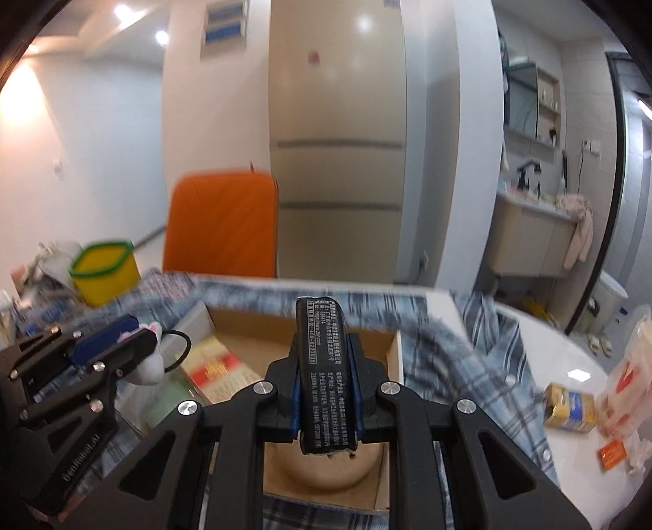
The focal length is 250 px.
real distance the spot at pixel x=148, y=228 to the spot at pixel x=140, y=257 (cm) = 52.8
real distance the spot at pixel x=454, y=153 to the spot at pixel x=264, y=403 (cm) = 116.3
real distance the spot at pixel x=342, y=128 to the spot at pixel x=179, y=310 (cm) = 79.9
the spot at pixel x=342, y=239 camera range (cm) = 100.9
